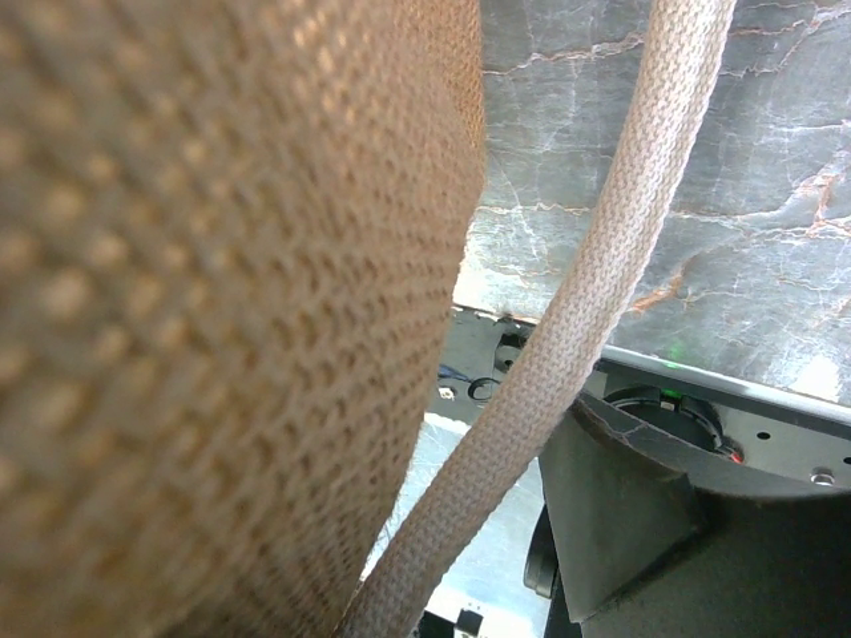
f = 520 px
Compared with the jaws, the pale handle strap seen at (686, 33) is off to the right.
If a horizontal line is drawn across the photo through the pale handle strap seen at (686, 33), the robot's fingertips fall below it.
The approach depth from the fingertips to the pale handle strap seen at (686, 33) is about 12 mm.
